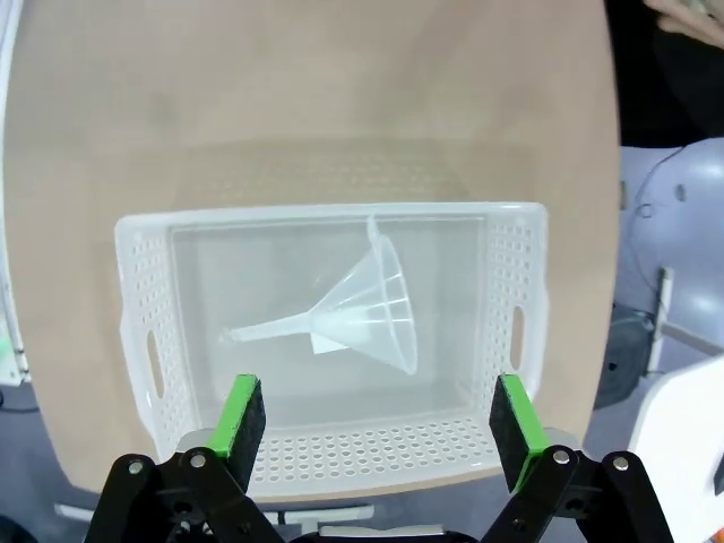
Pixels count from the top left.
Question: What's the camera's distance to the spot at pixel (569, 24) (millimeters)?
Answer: 318 mm

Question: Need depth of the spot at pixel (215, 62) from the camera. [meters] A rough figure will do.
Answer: 0.28 m

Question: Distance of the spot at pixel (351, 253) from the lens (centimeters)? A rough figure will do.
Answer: 33 cm

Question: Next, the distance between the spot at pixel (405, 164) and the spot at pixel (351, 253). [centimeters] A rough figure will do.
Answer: 8 cm

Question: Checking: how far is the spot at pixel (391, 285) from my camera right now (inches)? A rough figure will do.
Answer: 13 in

